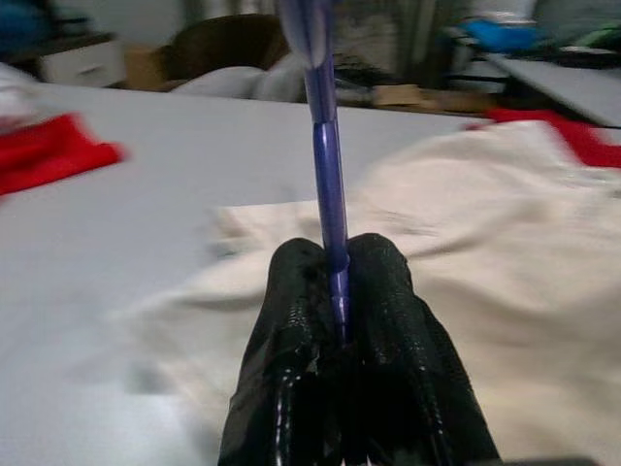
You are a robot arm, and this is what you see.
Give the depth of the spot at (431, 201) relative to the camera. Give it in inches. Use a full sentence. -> The range from the camera to the spot at (431, 201) is 11.7 inches.
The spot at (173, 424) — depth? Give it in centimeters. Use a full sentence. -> The spot at (173, 424) appears at a camera distance of 18.7 centimeters.
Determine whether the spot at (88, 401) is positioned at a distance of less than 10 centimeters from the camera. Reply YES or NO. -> NO.
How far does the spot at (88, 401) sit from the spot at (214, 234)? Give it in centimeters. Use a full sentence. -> The spot at (214, 234) and the spot at (88, 401) sit about 15.3 centimeters from each other.
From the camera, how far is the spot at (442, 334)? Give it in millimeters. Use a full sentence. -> Measured from the camera, the spot at (442, 334) is 66 millimeters away.
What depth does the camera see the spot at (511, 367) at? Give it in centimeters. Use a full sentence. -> The spot at (511, 367) lies at roughly 22.1 centimeters from the camera.
